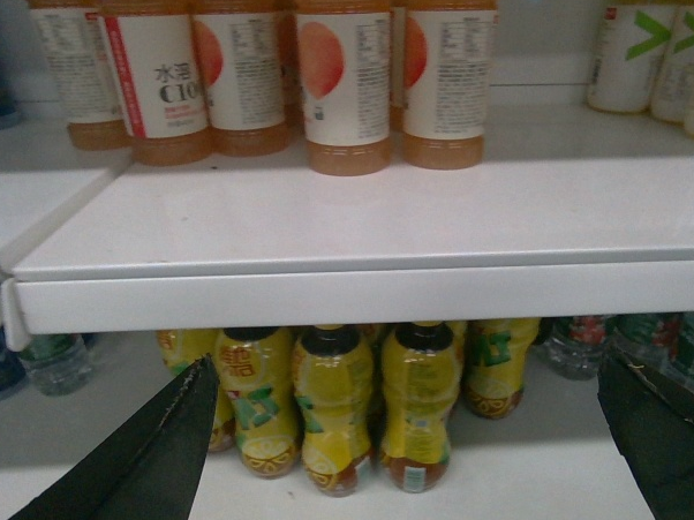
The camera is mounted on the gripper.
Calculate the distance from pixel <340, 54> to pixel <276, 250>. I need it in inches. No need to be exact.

Around 5 inches, point to point.

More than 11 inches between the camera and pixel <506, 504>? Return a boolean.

True

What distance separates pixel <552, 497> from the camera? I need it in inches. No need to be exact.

Its depth is about 17 inches.

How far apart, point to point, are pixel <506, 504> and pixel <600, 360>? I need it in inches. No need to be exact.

Straight line: 9 inches.

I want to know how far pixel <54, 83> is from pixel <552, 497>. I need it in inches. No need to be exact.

I get 22 inches.

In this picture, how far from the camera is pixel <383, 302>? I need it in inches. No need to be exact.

I'd estimate 10 inches.

